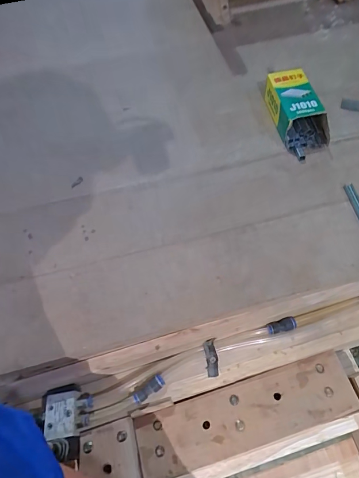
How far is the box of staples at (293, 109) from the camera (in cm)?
53.8
